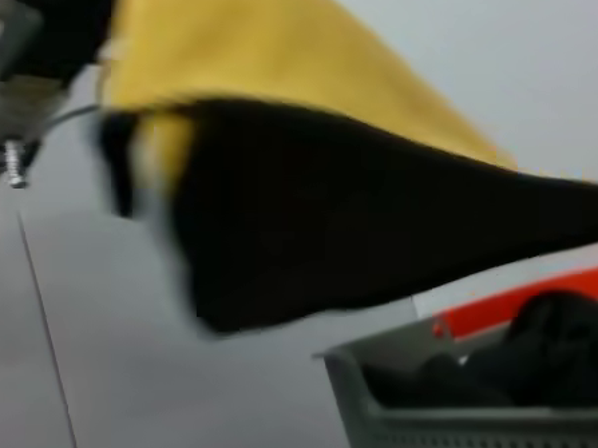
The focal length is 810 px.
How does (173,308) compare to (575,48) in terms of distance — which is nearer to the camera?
(575,48)

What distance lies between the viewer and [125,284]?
76.1 cm

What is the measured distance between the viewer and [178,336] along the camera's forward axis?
2.538ft

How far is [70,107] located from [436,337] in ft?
1.339

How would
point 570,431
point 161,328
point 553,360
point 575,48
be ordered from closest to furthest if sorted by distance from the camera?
point 570,431, point 553,360, point 575,48, point 161,328

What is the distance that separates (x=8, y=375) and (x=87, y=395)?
0.070 meters

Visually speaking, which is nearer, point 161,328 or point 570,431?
point 570,431

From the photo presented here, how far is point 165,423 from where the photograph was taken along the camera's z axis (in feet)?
2.471

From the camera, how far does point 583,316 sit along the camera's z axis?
0.621 metres

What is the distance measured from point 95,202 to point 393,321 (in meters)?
0.340

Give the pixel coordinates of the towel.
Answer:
(296, 185)

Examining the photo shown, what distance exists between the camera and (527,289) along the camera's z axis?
65.3 centimetres

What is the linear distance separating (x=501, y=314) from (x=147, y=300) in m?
0.328

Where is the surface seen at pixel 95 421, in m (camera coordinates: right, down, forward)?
(-0.181, 0.176, 0.726)

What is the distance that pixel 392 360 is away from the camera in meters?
0.574

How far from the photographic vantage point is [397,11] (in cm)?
80.2

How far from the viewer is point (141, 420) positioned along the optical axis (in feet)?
2.443

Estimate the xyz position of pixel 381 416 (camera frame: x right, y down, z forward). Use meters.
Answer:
(0.047, 0.108, 0.459)
